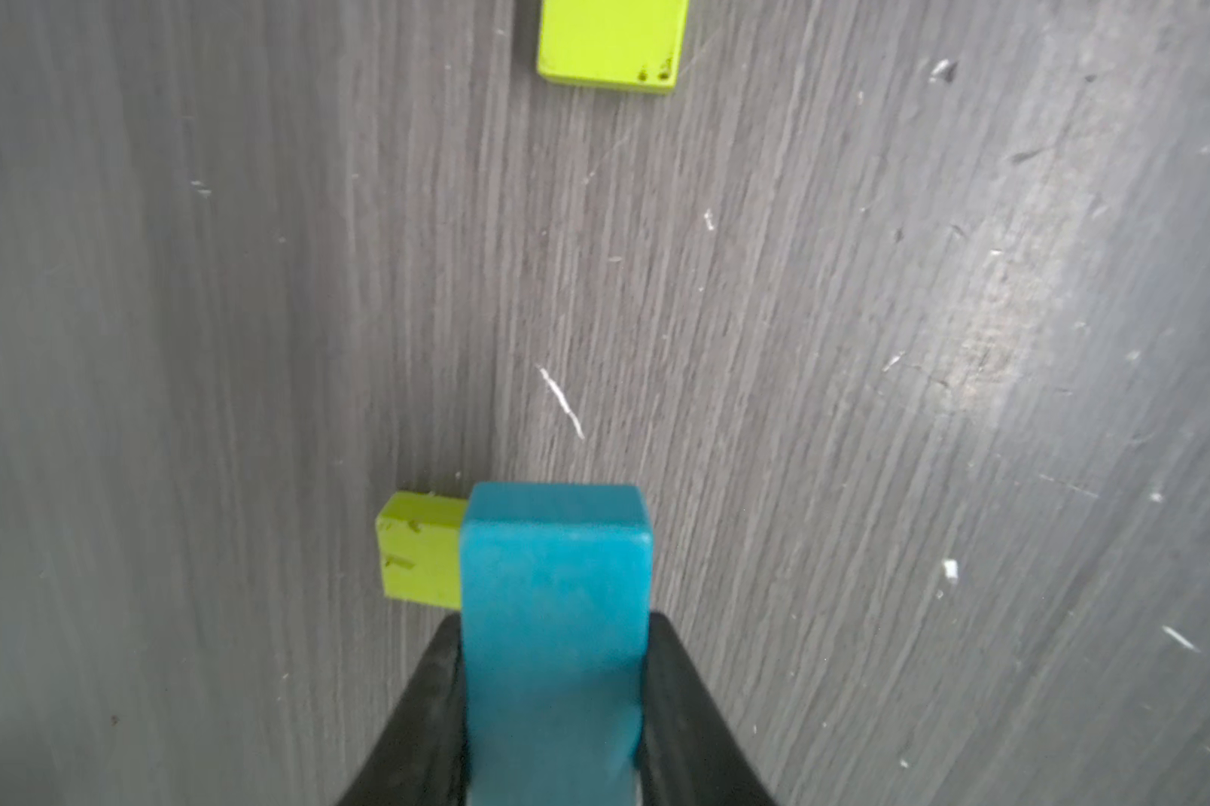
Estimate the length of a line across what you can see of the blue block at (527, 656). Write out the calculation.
True span ~ 2.6 cm
Endpoints: (464, 656), (643, 656)
Span in pixels = 643 - 464 = 179 px
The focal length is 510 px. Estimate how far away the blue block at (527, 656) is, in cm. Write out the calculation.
Distance = focal length * true span / span in pixels = 510 * 2.6 / 179 = 7.4 cm
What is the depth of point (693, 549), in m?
0.153
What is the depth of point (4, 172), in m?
0.161
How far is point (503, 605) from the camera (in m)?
0.073
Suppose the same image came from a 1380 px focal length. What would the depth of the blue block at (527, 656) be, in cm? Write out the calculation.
Distance = focal length * true span / span in pixels = 1380 * 2.6 / 179 = 20.0 cm
